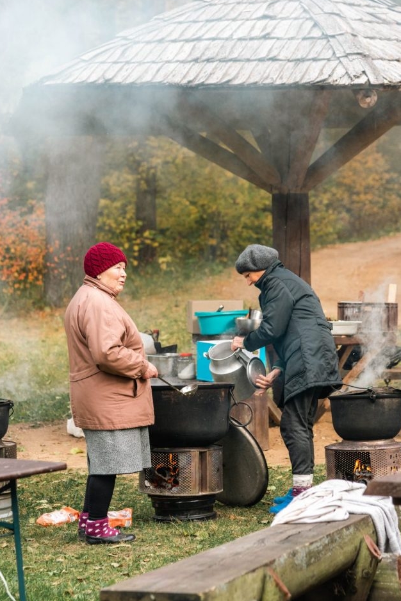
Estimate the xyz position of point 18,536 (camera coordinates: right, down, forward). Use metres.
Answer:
(-0.70, 0.90, 5.45)

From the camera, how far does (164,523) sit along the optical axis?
8.44 m

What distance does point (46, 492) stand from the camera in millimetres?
9878

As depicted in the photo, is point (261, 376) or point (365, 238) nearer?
point (261, 376)

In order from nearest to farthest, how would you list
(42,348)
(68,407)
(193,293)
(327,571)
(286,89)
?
(327,571) → (286,89) → (68,407) → (42,348) → (193,293)

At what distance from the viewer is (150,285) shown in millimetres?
26578

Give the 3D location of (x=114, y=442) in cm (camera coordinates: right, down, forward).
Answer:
(-46, 77, 769)

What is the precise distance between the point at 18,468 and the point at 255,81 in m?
6.17

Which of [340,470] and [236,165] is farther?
[236,165]

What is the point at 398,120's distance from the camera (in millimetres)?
11966

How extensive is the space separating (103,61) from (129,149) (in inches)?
676

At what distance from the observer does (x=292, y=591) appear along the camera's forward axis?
189 inches

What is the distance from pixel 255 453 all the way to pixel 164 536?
112cm

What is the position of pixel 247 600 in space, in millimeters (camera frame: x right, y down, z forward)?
(146, 928, 4400)

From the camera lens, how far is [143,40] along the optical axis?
41.0 ft

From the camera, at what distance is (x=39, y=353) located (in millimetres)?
20106

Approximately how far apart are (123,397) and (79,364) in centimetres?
30

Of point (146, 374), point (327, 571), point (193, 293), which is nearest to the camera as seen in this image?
point (327, 571)

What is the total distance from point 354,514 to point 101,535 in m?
2.43

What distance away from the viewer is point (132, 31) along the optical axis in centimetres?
1314

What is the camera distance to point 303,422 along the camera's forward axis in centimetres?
868

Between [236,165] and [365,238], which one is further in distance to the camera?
[365,238]

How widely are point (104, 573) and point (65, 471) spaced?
13.9 ft
